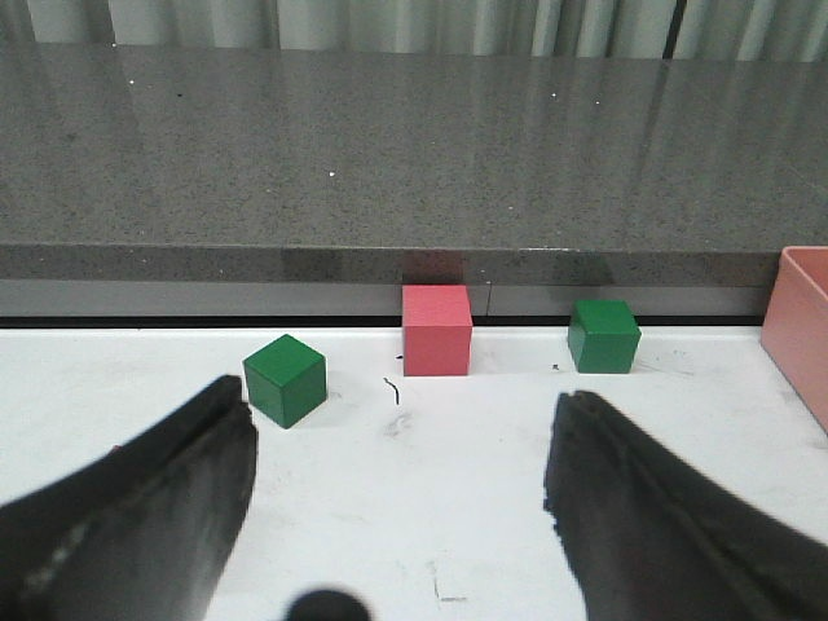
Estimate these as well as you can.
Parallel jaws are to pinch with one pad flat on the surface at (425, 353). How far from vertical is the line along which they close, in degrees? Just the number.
87
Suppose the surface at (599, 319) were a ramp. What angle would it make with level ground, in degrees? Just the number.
2
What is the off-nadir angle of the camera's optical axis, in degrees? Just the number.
52
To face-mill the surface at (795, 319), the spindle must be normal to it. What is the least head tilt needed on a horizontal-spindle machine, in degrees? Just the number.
3
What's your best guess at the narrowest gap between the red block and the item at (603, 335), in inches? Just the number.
3.8
